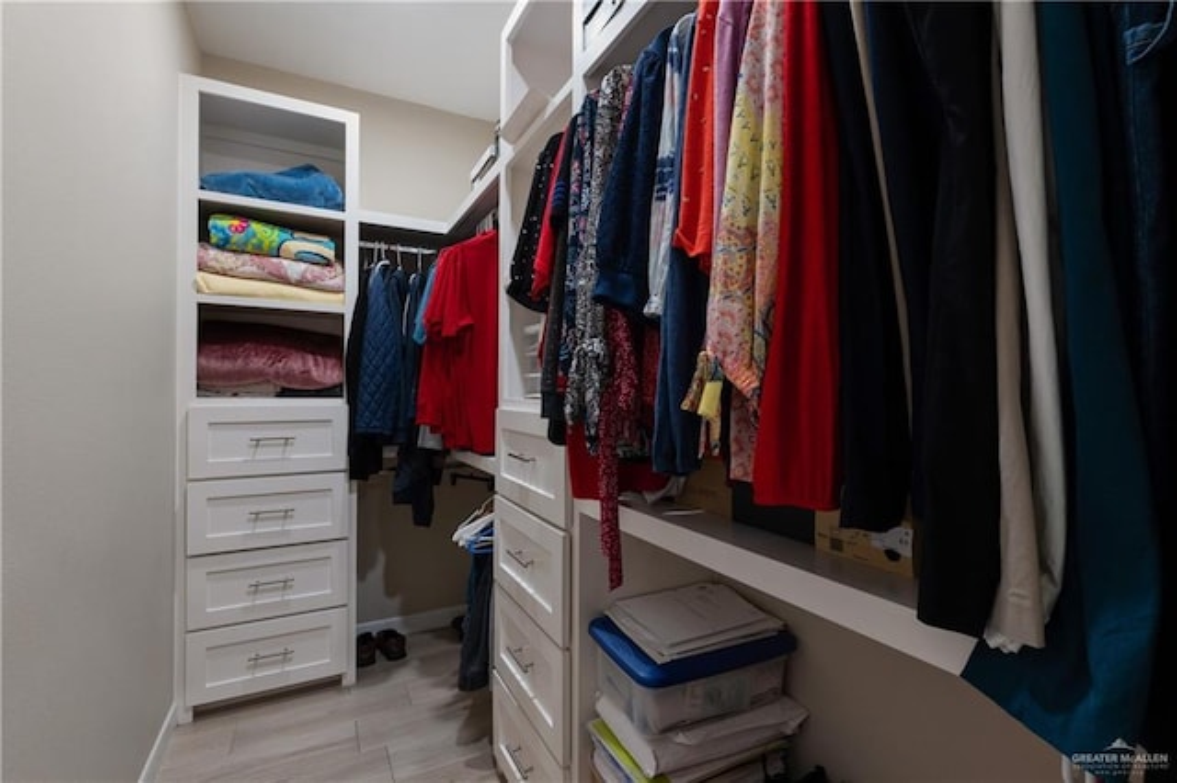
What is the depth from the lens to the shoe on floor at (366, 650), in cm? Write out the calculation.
Opposite edges: (366, 631), (366, 667)
Physical span across the line of sight ≈ 14.8 cm
Span in the image = 667 − 631 = 36 px
Focal length ≈ 510 px
Distance from the camera = focal length × physical span / span in the image = 510 × 14.8 / 36 = 209.7 cm
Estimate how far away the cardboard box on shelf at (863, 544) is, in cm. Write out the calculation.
Opposite edges: (814, 538), (913, 550)
Physical span across the line of sight ≈ 12.2 cm
Span in the image = √((913 − 814)² + (550 − 538)²) = 100 px
Distance from the camera = focal length × physical span / span in the image = 510 × 12.2 / 100 = 62.2 cm
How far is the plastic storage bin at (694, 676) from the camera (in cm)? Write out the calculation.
Opposite edges: (588, 630), (796, 647)
Physical span across the line of sight ≈ 39.1 cm
Span in the image = √((796 − 588)² + (647 − 630)²) = 209 px
Distance from the camera = focal length × physical span / span in the image = 510 × 39.1 / 209 = 95.4 cm
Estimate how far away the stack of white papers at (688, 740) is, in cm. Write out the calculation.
Opposite edges: (596, 712), (807, 715)
Physical span across the line of sight ≈ 38.9 cm
Span in the image = √((807 − 596)² + (715 − 712)²) = 211 px
Distance from the camera = focal length × physical span / span in the image = 510 × 38.9 / 211 = 94.0 cm
